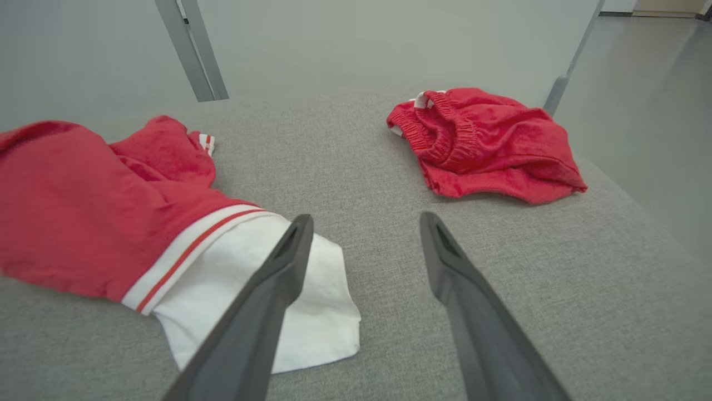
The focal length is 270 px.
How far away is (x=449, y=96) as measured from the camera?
11.03 inches

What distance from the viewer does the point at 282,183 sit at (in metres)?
0.255

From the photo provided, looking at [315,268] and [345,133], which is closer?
[315,268]

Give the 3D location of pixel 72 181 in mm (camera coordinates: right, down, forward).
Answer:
(-189, -13, 176)

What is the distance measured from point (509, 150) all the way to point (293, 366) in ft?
0.785

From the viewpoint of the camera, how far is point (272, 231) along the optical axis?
0.552 feet

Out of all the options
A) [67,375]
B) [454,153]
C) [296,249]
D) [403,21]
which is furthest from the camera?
[403,21]

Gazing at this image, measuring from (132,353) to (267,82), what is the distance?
0.649 m

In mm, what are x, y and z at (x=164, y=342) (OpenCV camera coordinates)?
(-116, 87, 165)

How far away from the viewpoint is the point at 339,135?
1.031ft

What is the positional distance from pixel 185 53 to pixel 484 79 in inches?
30.44

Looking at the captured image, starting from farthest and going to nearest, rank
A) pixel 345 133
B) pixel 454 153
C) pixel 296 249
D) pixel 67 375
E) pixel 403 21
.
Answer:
pixel 403 21, pixel 345 133, pixel 454 153, pixel 67 375, pixel 296 249

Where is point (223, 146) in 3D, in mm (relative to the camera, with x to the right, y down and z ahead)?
(-142, -59, 297)

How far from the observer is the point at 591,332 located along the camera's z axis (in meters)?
0.170

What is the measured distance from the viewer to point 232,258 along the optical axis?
0.160 meters

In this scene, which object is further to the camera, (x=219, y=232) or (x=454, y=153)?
(x=454, y=153)

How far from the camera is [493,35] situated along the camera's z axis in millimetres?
689

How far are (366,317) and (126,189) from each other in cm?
17.8

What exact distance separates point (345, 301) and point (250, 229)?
7.2 cm

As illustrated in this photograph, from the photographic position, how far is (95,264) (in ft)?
0.529

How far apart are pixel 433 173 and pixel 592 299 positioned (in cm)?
14.8

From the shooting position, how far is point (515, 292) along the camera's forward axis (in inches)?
7.39

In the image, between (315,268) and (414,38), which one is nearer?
(315,268)
